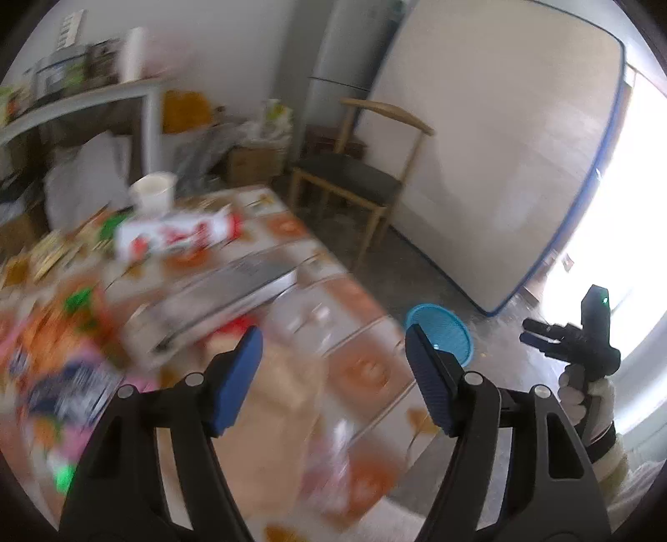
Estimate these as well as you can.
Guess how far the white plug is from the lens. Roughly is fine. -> Not visible
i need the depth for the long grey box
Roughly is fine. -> 27cm
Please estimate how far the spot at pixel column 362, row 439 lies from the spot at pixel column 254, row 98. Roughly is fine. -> 225cm
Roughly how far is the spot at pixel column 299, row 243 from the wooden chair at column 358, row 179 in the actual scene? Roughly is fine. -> 60cm
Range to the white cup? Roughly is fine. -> 33cm
